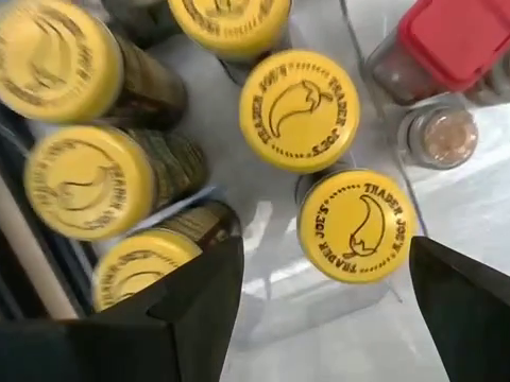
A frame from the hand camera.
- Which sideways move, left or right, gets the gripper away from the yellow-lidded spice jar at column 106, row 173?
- Right.
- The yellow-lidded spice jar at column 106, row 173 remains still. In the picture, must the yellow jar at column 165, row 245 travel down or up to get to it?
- Up.
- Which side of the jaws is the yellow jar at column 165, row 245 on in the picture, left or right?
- Left.
